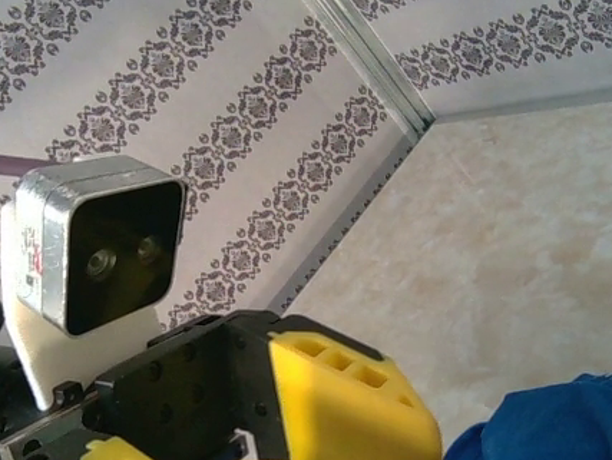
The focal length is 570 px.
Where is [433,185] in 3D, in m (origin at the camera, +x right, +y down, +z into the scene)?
(0.165, -0.057, 0.763)

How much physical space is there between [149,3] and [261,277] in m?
0.407

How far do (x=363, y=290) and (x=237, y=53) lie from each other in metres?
0.377

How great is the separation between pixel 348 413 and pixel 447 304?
0.425 meters

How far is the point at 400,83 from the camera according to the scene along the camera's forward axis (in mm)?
912

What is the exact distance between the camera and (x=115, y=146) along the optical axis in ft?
2.408

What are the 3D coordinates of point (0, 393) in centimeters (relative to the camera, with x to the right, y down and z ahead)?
(-11.0, 5.9, 18.9)

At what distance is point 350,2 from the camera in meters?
0.852

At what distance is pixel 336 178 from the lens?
904mm

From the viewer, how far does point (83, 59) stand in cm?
70.7

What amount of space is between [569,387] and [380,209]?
0.485m

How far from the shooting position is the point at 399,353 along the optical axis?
1.891 feet

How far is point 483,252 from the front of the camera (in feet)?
1.974

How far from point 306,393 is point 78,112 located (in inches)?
24.91

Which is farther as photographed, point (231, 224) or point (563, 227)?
point (231, 224)

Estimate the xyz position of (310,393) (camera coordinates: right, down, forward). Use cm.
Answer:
(0.1, 5.4, 18.4)

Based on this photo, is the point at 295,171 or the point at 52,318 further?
the point at 295,171

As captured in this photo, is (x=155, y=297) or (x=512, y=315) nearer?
(x=155, y=297)

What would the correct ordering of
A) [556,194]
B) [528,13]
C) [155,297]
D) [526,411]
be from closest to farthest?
[155,297] < [526,411] < [556,194] < [528,13]

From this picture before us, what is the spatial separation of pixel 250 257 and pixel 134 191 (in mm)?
690

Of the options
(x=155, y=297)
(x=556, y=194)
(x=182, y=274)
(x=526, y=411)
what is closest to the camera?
(x=155, y=297)

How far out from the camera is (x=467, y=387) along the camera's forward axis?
49.0cm

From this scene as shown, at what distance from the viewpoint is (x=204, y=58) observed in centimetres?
78.4
